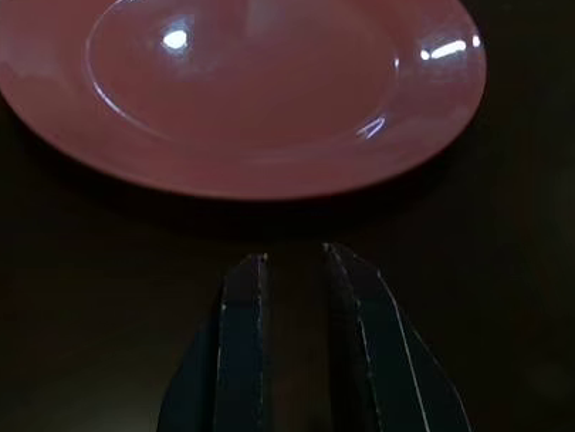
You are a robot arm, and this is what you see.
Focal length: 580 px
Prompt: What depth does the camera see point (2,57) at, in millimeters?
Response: Roughly 205 millimeters.

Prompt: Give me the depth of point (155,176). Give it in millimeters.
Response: 180 millimeters.

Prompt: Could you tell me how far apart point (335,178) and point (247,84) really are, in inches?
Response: Straight line: 3 inches.

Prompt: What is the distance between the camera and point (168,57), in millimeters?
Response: Point (168,57) sits about 242 millimeters away.

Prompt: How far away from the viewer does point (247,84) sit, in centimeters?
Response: It's about 24 centimeters away.

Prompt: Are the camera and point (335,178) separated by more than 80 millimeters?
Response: Yes.

